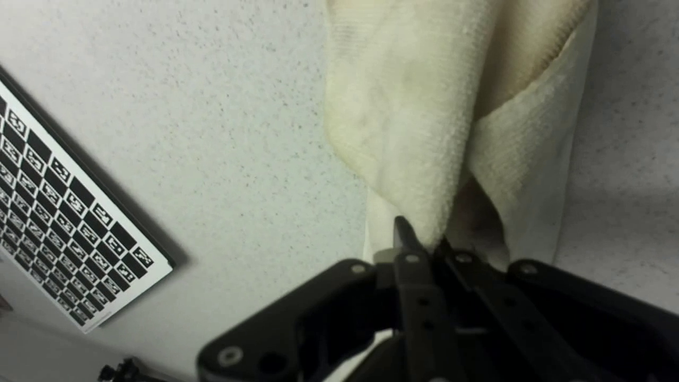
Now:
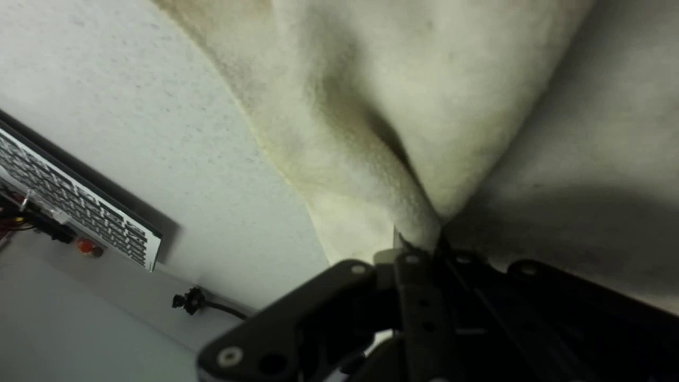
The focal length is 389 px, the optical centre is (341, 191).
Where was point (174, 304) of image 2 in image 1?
[101, 377]
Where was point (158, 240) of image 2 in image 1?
[167, 270]
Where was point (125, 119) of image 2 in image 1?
[234, 133]
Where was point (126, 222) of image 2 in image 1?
[135, 248]
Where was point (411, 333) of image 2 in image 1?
on the gripper
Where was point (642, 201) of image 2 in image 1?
[660, 200]
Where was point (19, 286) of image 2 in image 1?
out of view
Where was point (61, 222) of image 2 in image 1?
out of view
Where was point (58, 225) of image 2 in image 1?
out of view
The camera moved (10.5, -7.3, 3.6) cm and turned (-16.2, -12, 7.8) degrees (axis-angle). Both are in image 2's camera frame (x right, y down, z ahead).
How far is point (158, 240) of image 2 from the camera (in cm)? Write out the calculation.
Same point in image 1: (167, 270)
Lens distortion: small
Corrected for the turn = (167, 270) rotated by (16.2, 12, -7.8) degrees = (264, 173)
Disparity in x = 264 - 158 = 106 px
Pixels from centre = 264 - 341 = -77 px
Depth = (focal length * move right - pixels from centre * move ahead) / disparity = (389 * 10.5 - (-77) * 3.6) / 106 = (4084.5 - (-277.2)) / 106 = 4361.7 / 106 = 41.1 cm
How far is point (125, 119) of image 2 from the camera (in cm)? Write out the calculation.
Same point in image 1: (234, 133)
Lens distortion: small
Corrected for the turn = (234, 133) rotated by (16.2, 12, -7.8) degrees = (298, 28)
Disparity in x = 298 - 125 = 173 px
Pixels from centre = 298 - 341 = -43 px
Depth = (focal length * move right - pixels from centre * move ahead) / disparity = (389 * 10.5 - (-43) * 3.6) / 173 = (4084.5 - (-154.8)) / 173 = 4239.3 / 173 = 24.5 cm
